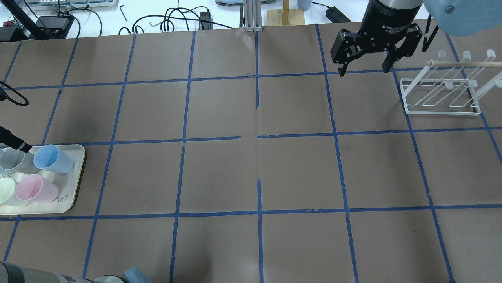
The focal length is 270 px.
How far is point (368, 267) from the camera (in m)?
0.715
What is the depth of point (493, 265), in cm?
70.1
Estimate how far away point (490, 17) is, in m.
0.270
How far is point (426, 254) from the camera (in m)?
0.720
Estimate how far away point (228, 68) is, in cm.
100.0
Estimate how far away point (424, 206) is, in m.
0.770
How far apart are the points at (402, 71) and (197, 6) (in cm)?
91.5
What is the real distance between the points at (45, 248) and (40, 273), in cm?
52.3
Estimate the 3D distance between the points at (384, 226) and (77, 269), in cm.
84.8
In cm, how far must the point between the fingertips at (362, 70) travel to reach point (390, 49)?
8.0
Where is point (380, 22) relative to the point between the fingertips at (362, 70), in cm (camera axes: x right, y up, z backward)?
-3.1, 3.8, 14.3
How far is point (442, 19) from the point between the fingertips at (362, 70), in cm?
29.7
